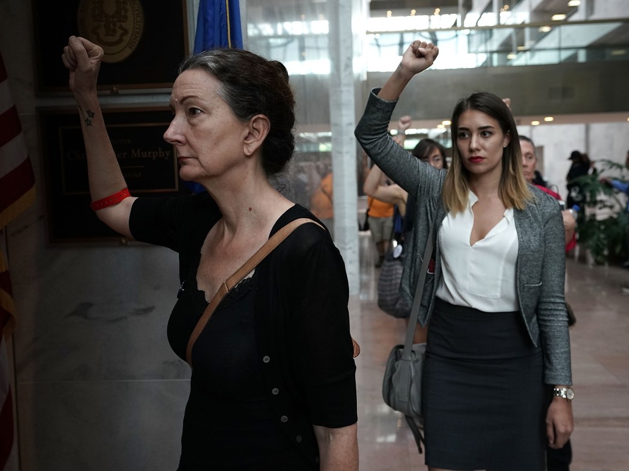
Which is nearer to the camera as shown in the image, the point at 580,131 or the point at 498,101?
the point at 498,101

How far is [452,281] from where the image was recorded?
2849mm

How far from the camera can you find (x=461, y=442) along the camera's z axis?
112 inches

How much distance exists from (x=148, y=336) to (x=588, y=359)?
17.0 ft

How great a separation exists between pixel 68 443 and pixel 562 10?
94.5 feet

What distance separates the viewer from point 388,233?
41.2 ft

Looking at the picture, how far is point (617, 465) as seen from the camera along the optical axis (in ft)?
14.3

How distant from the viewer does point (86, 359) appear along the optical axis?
3.26m

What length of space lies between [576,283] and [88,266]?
10.4m

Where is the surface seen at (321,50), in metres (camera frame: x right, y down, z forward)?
(0.08, -2.01, 7.39)

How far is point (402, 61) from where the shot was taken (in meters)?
2.71

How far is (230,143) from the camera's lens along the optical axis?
5.69ft

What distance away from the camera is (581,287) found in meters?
11.5

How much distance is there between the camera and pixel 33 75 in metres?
3.14

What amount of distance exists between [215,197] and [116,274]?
1.60m

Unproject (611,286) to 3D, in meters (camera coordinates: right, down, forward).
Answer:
(5.04, 0.87, 11.47)

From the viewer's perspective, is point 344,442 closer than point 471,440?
Yes

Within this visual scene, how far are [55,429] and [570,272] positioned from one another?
11958 millimetres

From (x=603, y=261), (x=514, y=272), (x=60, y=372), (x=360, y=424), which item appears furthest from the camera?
(x=603, y=261)

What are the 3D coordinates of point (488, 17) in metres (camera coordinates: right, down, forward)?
(7.13, -8.93, 27.78)

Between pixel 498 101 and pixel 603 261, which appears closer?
pixel 498 101

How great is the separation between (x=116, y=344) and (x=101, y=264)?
387 mm

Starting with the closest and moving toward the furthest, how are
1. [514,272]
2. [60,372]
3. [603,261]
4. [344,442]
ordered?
[344,442]
[514,272]
[60,372]
[603,261]
